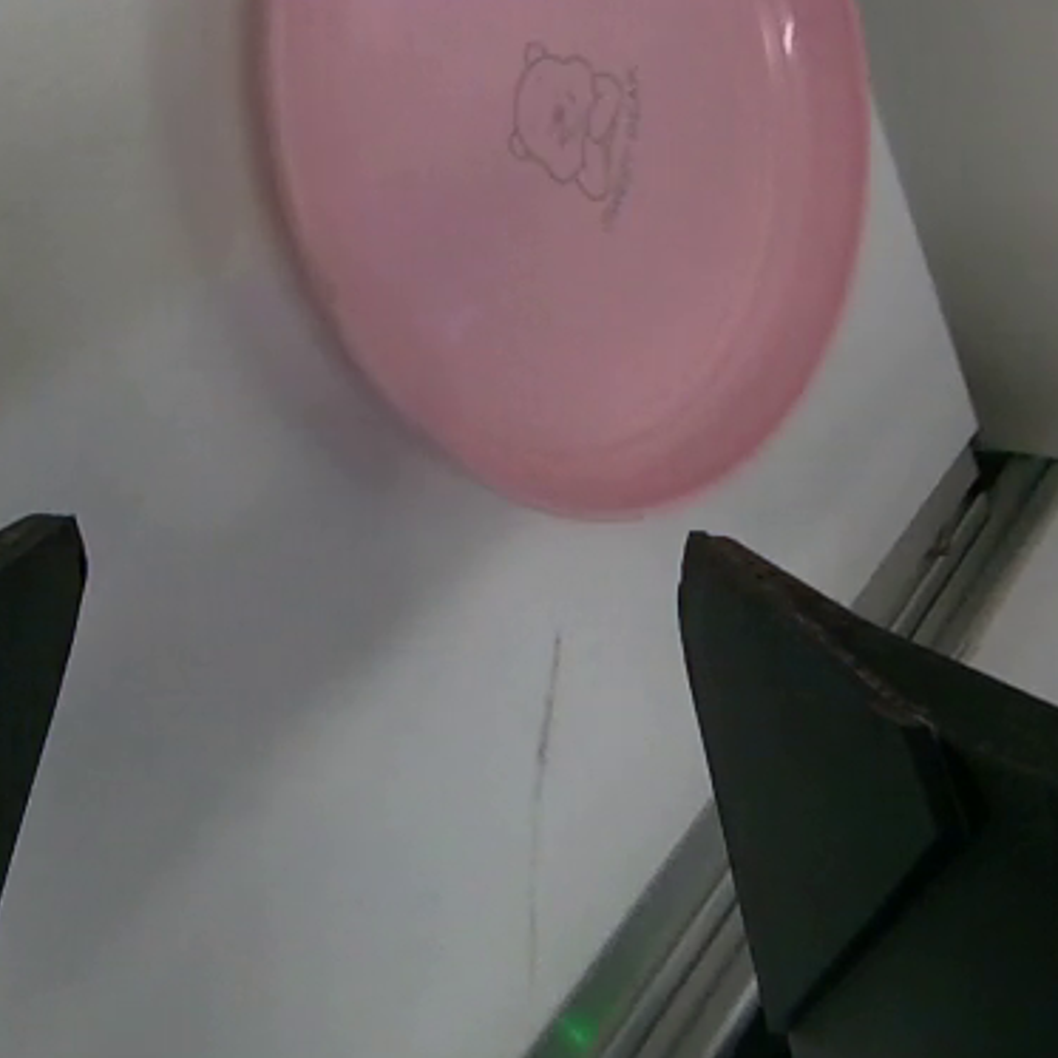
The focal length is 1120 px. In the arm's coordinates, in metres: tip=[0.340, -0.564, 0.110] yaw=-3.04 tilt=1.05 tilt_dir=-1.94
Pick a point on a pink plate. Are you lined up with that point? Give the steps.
Pink plate: at (565, 60)
Where the gripper would land if lowered straight down: (107, 511)
Offset right in the picture ≈ 0.118 m
Offset up in the picture ≈ 0.112 m
Picture right, in the arm's axes = (cos(yaw), sin(yaw)) = (cos(-3.04), sin(-3.04)) = (-0.995, -0.101)
Picture up, in the arm's axes = (-sin(yaw), cos(yaw)) = (0.101, -0.995)
Move = offset right × picture right + offset up × picture up = 0.118 × (-0.995, -0.101) + 0.112 × (0.101, -0.995) = (-0.106, -0.123) m
Target = tip + move = (0.340, -0.564) + (-0.106, -0.123) = (0.234, -0.687) m
Length of the move = √((-0.106)² + (-0.123)²) = 0.162 m
Lined up (within 0.02 m)? 0.162 ≥ 0.02, so no
